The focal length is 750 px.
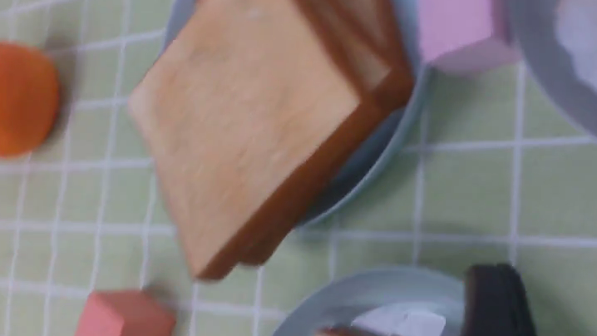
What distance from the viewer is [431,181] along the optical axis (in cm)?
35.0

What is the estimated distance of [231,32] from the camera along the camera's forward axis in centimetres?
38.7

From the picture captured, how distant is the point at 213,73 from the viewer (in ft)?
1.300

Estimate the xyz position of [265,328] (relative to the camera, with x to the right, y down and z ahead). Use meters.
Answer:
(-0.017, 0.085, 0.408)

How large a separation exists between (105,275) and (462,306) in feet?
0.890

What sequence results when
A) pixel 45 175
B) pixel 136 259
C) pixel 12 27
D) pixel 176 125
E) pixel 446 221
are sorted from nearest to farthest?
pixel 446 221, pixel 176 125, pixel 136 259, pixel 45 175, pixel 12 27

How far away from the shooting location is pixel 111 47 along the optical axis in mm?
549

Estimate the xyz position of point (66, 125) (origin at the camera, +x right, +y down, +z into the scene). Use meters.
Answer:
(-0.169, -0.032, 0.572)

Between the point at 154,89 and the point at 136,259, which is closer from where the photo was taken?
the point at 154,89

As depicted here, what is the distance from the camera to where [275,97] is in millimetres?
367

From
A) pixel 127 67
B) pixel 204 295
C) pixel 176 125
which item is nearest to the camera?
pixel 176 125

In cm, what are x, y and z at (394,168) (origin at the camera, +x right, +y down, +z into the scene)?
(4.7, 0.0, 36.6)

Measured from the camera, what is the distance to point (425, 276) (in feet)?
1.100

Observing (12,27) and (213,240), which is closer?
(213,240)

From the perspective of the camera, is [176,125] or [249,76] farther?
[176,125]

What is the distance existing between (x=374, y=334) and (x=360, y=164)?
0.268 feet

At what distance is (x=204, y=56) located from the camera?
400 millimetres

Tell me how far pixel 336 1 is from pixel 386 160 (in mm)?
79

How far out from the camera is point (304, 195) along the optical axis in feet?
1.216

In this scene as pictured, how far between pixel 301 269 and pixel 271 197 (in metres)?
0.056

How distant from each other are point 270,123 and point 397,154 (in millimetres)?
64

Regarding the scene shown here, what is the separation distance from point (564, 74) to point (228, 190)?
170mm

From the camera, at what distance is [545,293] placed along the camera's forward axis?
12.01 inches
